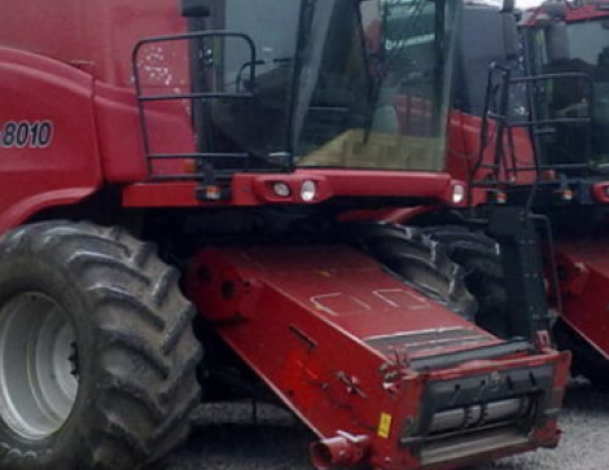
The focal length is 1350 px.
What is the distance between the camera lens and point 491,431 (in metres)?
6.79

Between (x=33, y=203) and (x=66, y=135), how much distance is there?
43 centimetres

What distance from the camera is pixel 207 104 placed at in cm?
714

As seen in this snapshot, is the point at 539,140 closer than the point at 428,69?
No

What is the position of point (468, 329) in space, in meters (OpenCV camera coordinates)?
(0.87, 0.50, 7.12)

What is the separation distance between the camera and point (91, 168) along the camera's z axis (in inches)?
281

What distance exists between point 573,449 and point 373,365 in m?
1.93

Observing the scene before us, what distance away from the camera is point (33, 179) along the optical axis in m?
7.40

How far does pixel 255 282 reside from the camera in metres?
6.99

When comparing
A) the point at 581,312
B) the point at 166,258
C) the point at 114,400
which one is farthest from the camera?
the point at 581,312

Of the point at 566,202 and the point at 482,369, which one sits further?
the point at 566,202

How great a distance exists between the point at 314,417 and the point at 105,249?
131 cm

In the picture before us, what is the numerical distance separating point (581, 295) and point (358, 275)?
7.87ft

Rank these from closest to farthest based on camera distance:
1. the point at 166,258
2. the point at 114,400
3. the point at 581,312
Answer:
1. the point at 114,400
2. the point at 166,258
3. the point at 581,312

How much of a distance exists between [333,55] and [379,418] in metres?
1.90

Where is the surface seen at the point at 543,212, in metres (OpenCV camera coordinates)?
(1.79, -0.16, 9.98)

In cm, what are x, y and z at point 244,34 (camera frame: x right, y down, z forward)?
(-31, -103, 689)

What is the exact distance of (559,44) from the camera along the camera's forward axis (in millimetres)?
8699

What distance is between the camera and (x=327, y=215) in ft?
25.7

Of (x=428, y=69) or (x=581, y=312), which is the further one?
(x=581, y=312)

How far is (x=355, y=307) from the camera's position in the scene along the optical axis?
697cm

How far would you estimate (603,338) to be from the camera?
9.11 m

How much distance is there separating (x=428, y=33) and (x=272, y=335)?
186cm
